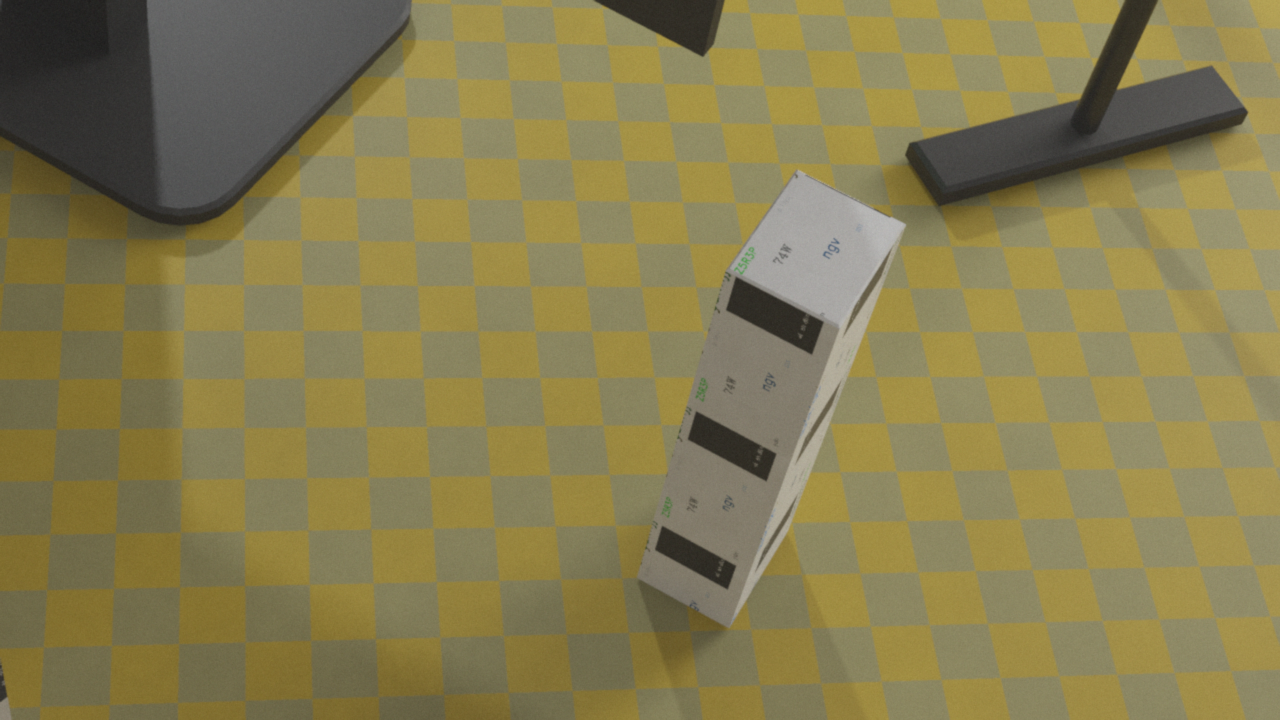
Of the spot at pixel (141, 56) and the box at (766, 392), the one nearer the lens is the box at (766, 392).
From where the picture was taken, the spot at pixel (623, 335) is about 0.84 meters away.
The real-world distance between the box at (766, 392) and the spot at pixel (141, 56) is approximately 0.35 meters.
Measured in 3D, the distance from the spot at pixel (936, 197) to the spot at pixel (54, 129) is 0.36 meters.
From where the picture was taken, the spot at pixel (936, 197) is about 0.90 meters away.
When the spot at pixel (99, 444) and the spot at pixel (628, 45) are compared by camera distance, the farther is the spot at pixel (628, 45).
